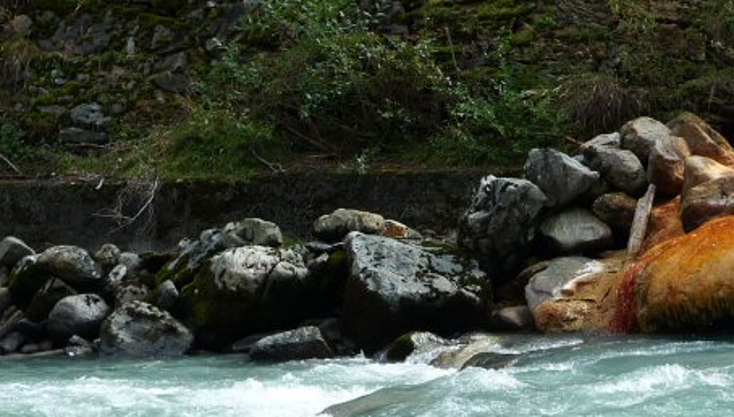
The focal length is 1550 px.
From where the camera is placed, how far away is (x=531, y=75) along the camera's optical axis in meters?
13.7

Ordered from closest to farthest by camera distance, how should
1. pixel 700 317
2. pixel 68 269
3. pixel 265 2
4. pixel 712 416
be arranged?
pixel 712 416, pixel 700 317, pixel 68 269, pixel 265 2

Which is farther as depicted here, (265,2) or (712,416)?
(265,2)

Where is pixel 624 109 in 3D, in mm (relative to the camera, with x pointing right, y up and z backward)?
(2183, 843, -13051)

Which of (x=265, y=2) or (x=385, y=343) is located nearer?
(x=385, y=343)

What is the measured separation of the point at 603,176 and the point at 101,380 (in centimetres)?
412

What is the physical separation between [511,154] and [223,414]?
5.54 meters

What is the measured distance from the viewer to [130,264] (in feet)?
40.9

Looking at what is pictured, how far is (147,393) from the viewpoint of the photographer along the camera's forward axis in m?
9.19

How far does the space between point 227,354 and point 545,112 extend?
3.68m

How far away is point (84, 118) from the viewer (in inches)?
601

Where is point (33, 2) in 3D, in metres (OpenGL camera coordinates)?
(-3.35, 2.07, -15.91)

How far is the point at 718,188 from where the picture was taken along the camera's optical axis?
10.8 meters

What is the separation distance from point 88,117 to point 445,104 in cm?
369

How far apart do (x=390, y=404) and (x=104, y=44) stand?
847 centimetres

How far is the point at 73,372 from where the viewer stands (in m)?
10.5

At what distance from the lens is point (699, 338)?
986cm

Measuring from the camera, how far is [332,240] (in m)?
12.0

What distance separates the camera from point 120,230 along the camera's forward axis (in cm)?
1377

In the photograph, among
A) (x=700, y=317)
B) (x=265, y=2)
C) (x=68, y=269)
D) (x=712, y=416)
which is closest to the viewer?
(x=712, y=416)

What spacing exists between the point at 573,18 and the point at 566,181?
2745 millimetres

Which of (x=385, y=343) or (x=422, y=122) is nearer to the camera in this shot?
(x=385, y=343)

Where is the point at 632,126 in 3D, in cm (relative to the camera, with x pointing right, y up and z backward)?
(208, 64, -1206)
